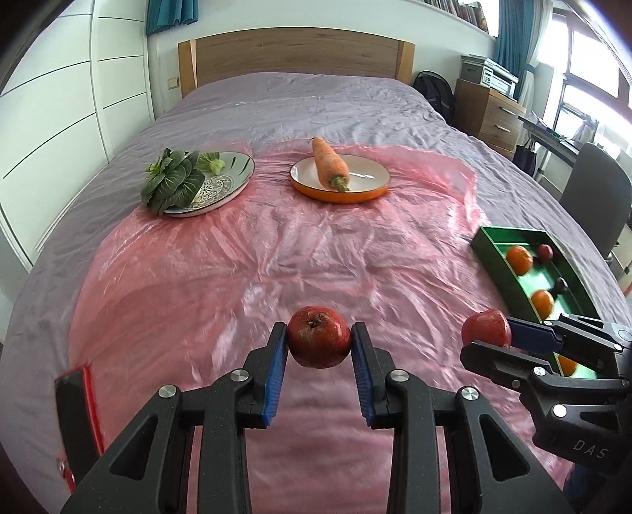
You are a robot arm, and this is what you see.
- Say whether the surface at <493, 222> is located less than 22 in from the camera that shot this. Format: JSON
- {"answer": true}
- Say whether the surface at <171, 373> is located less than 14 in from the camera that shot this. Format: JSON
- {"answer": true}
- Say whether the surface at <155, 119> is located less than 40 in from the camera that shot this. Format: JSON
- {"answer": false}
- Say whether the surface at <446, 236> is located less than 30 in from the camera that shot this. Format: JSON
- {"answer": true}
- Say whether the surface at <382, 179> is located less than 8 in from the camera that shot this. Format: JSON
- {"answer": false}
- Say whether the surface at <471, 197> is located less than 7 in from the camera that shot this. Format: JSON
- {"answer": false}
